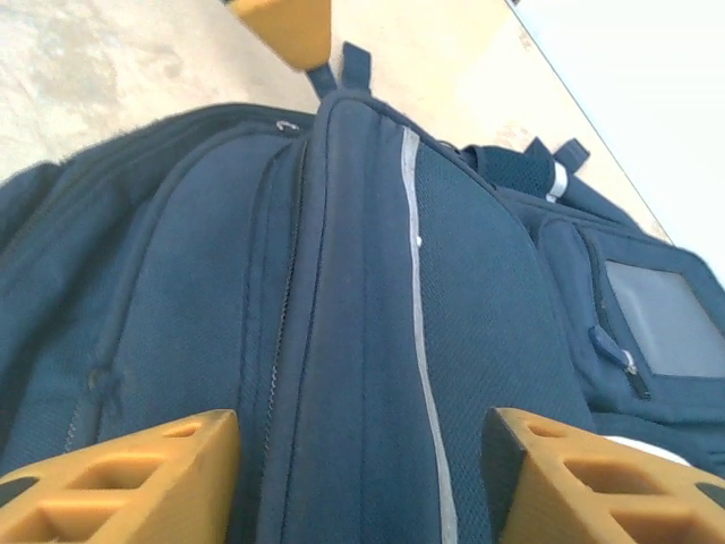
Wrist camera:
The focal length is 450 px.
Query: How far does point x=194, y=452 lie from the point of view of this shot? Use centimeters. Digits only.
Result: 7.3
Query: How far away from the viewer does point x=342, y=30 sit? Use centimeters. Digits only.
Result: 38.7
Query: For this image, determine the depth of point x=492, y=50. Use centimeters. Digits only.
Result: 49.3
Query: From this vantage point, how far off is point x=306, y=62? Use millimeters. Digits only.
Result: 169
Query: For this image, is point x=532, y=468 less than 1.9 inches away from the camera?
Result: No
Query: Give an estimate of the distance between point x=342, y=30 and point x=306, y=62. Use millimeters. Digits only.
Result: 253
